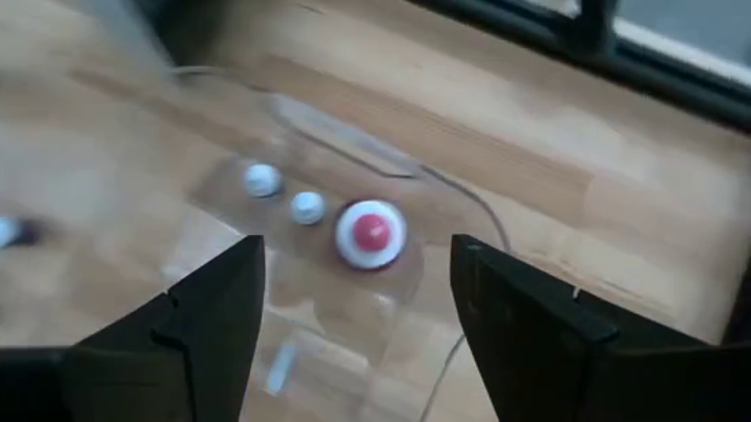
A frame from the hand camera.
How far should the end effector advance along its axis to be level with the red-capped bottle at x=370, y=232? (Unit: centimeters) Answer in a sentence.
To be level with the red-capped bottle at x=370, y=232, the gripper must still advance 9.4cm.
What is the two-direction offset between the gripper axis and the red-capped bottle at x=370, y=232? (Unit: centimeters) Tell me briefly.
Go 1.2cm to the right and 4.4cm down.
